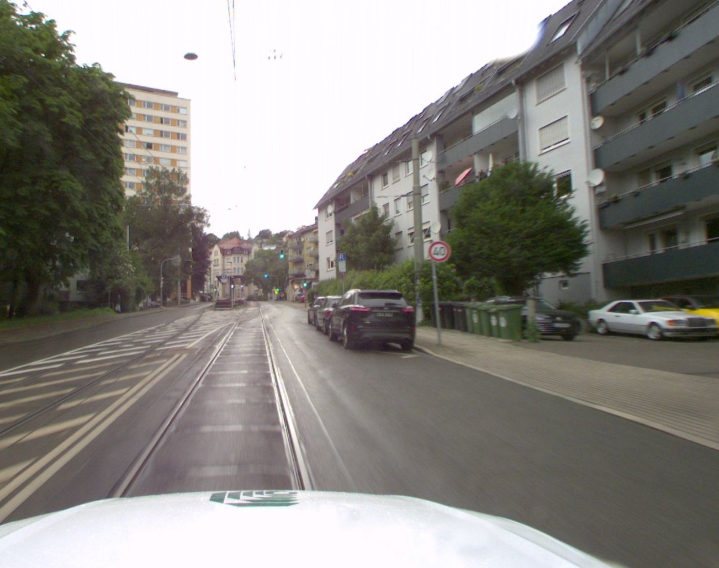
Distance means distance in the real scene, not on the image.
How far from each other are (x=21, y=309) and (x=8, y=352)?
29810 mm

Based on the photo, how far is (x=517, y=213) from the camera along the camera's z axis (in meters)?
24.4

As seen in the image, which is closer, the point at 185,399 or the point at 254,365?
the point at 185,399

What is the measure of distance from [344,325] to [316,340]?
271 cm

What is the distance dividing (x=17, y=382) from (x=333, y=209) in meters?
49.2

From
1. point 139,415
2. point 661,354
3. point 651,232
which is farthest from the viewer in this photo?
point 651,232

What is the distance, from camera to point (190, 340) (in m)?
17.7

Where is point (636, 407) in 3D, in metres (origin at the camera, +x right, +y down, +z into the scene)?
(3.47, 1.59, 7.93)

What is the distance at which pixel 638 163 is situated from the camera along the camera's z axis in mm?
28045

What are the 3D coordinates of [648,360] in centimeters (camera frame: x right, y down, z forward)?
(569, 156, 1252)

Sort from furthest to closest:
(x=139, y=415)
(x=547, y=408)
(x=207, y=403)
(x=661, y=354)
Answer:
(x=661, y=354) > (x=547, y=408) > (x=207, y=403) > (x=139, y=415)

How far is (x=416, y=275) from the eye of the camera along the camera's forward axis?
79.5ft

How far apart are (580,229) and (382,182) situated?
81.5 feet

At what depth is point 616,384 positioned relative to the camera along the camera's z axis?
955 centimetres

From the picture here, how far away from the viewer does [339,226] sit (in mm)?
55983

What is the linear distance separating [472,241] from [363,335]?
12057mm

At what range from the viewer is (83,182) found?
25.7m

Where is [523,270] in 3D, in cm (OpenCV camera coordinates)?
(648, -57, 2440)

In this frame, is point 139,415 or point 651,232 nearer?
point 139,415

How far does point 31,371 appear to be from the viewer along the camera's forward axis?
403 inches

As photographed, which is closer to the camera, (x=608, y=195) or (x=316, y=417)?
(x=316, y=417)

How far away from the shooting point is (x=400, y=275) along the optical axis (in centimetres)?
2529

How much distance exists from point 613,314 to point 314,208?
4176cm
